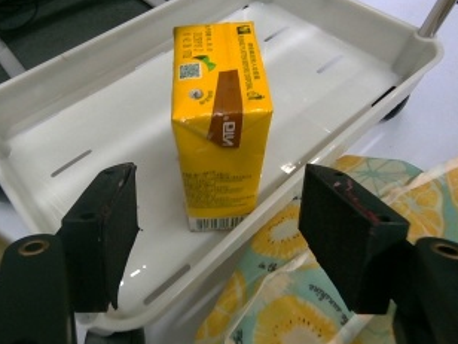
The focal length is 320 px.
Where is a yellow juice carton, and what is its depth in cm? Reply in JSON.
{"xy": [222, 100], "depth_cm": 12.9}
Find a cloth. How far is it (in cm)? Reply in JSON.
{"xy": [280, 309], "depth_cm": 17.2}
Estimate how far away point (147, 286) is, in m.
0.20
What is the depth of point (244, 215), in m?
0.19
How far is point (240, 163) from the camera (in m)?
0.15
